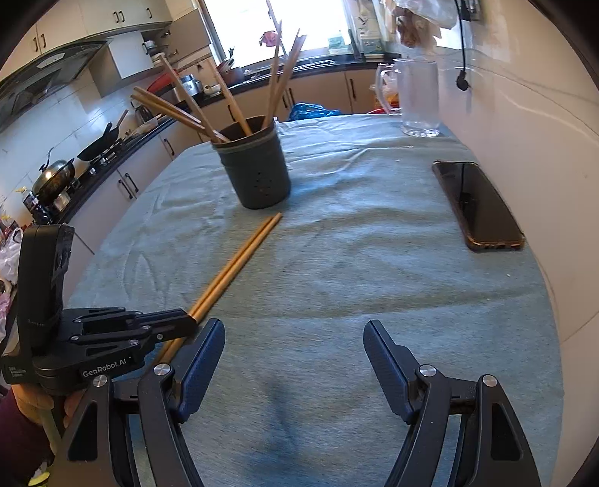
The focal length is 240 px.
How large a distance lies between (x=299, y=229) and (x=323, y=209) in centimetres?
4.1

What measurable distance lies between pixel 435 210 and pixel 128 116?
2088 mm

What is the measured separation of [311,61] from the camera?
4.498 ft

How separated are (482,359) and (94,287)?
0.513m

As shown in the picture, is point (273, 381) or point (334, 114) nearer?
point (273, 381)

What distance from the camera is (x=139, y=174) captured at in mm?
1023

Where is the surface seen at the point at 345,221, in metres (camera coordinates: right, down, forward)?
(0.049, -0.024, 0.247)

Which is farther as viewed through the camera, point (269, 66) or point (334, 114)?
point (269, 66)

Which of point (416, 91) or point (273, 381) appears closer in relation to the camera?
point (273, 381)

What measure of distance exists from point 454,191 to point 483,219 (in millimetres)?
55

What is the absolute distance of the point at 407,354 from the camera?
0.081 meters

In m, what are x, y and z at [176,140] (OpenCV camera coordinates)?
(-0.803, -0.702, 1.292)

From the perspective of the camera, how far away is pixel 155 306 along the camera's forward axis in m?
0.224

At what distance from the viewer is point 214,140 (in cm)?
24.2

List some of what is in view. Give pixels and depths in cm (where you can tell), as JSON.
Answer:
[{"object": "holder", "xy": [256, 169], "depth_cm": 25.5}, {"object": "clear glass jug", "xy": [416, 98]}, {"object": "chopsticks", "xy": [241, 260], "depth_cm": 23.5}, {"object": "black phone", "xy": [477, 203], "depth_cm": 21.3}]

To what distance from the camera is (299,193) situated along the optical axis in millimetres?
302

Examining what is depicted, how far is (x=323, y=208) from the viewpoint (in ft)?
0.887

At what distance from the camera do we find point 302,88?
119.2 cm
